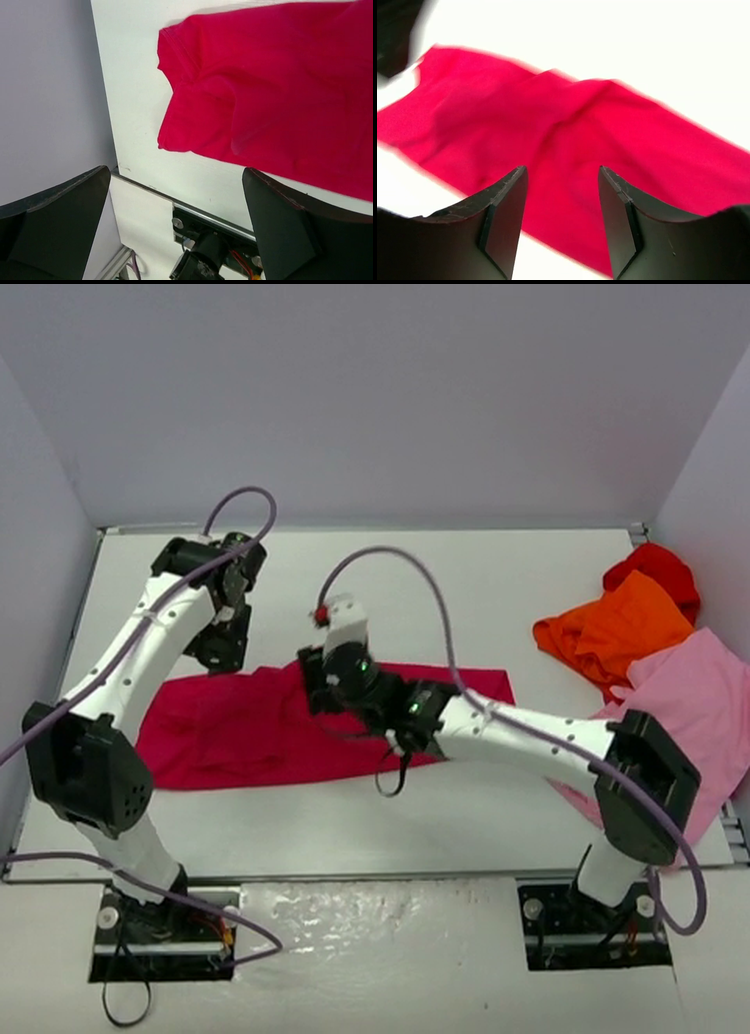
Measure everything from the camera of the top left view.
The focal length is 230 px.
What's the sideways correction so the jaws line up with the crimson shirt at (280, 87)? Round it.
About 12 cm to the right.
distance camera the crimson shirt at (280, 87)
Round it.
I'd estimate 27 cm.
